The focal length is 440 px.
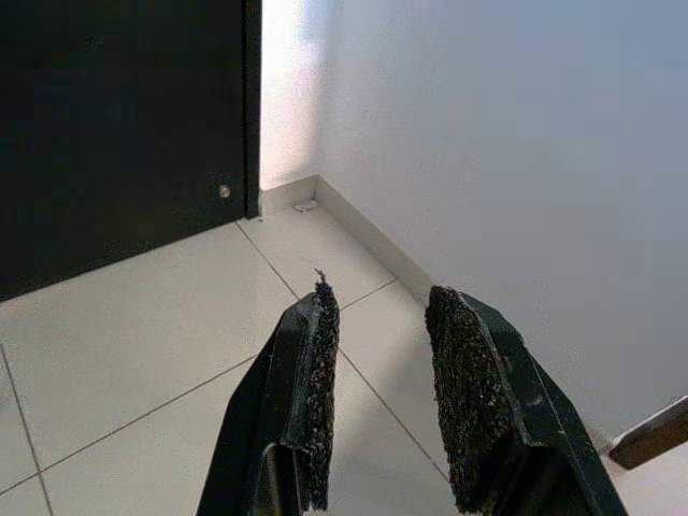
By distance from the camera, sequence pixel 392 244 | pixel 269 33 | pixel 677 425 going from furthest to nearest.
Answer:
pixel 392 244 → pixel 269 33 → pixel 677 425

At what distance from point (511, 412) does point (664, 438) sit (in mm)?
936

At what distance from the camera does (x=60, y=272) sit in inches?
37.54

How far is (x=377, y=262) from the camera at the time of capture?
1.19m

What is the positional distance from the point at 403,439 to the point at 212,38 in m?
0.86

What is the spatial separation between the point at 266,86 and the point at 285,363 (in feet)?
3.32

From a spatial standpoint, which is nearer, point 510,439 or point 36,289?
point 510,439

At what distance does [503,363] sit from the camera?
0.248 ft

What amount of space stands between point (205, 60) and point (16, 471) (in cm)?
80.5

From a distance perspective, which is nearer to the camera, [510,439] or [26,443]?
[510,439]

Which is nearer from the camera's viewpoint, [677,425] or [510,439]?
[510,439]

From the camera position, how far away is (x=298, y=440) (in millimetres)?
68

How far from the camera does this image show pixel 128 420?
797 mm

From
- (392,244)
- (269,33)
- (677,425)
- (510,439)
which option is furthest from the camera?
(392,244)

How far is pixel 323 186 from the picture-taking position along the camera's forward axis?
50.02 inches

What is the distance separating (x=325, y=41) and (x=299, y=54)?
0.07 metres

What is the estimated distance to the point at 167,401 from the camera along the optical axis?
82.8 centimetres

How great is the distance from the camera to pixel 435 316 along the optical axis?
10.8cm

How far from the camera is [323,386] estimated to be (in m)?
0.08

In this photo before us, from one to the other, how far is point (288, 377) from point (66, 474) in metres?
0.87

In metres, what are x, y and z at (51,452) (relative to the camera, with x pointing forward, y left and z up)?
(0.751, 0.501, -0.341)

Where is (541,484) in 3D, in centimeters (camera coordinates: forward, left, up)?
(6.7, -3.1, -3.6)

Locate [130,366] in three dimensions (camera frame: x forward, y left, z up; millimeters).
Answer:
(865, 420, -222)
